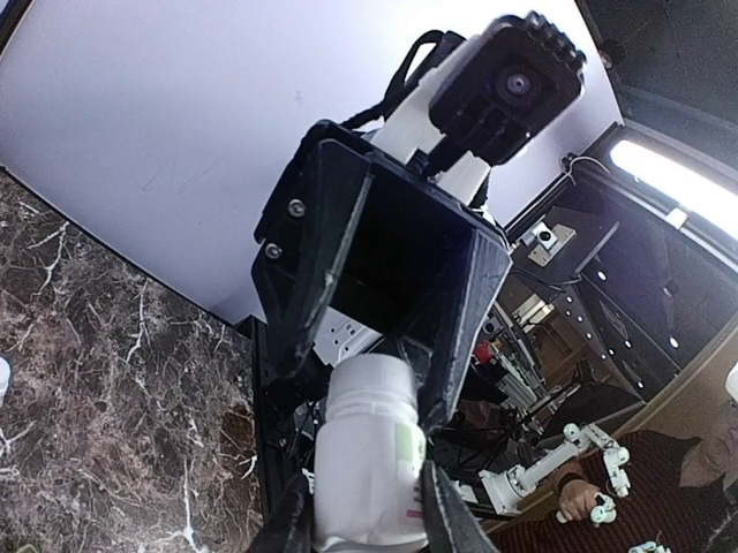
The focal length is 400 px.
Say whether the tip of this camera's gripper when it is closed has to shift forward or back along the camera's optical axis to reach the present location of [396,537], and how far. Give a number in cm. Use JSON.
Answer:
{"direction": "back", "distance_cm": 2.1}

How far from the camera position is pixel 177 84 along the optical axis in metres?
0.534

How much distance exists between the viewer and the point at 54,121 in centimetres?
49.4

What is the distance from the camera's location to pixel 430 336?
0.541ft

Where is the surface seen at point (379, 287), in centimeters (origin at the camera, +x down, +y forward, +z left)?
(0.4, 17.7, -0.9)

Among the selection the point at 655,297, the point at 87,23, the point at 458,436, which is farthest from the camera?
the point at 655,297

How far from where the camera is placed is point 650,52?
2.029 m

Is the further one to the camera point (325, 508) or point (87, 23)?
point (87, 23)

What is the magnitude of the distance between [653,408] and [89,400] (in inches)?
107.65

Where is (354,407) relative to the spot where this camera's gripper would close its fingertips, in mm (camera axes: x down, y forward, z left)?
(-22, 4, 4)

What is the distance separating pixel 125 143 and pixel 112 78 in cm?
11.4

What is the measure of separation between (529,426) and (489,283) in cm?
441.8

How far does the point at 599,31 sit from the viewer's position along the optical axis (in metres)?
1.952

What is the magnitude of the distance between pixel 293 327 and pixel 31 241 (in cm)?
57.3

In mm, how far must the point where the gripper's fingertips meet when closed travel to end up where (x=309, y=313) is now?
48

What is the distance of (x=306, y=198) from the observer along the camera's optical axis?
0.450ft

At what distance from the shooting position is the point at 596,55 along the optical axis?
64.0 centimetres

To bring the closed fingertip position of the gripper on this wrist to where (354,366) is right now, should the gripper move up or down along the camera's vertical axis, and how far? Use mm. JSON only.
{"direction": "up", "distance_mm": 30}

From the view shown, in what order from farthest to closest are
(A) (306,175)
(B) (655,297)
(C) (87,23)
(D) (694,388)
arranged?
1. (B) (655,297)
2. (D) (694,388)
3. (C) (87,23)
4. (A) (306,175)

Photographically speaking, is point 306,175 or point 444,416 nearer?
point 444,416

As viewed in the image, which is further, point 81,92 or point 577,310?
point 577,310

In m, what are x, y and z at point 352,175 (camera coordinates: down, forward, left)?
(-0.035, 0.132, 0.002)

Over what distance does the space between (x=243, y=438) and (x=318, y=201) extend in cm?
51.9

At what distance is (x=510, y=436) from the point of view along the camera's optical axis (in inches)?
144.72

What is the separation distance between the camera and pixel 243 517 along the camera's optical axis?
0.428 m

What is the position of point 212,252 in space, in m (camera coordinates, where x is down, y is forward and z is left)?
(-0.049, 0.714, 0.277)

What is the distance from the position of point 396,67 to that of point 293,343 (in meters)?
0.630
